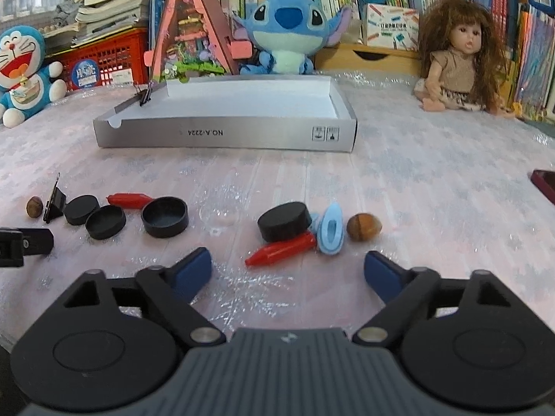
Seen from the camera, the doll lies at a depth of four hundred twenty-three millimetres.
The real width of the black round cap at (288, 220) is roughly thirty-two millimetres.
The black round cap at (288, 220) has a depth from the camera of one hundred sixty-nine millimetres.
